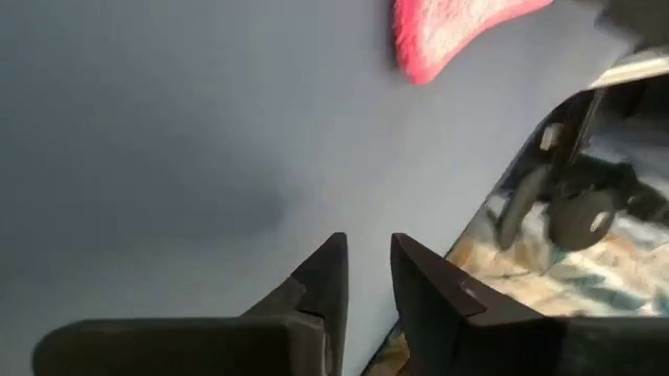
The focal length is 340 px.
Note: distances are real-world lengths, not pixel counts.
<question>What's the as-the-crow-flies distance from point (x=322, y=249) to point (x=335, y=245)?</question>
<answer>4 millimeters</answer>
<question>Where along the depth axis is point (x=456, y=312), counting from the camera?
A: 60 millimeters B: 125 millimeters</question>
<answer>A</answer>
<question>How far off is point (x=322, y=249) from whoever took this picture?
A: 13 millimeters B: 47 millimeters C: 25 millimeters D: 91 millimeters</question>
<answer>D</answer>
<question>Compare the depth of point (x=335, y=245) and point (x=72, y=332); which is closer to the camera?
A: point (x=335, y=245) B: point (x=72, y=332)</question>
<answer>B</answer>
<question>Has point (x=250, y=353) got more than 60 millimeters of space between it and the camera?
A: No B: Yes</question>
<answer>A</answer>
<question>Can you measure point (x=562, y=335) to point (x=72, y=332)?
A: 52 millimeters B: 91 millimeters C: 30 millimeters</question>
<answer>A</answer>
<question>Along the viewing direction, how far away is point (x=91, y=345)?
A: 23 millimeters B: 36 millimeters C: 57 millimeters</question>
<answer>B</answer>
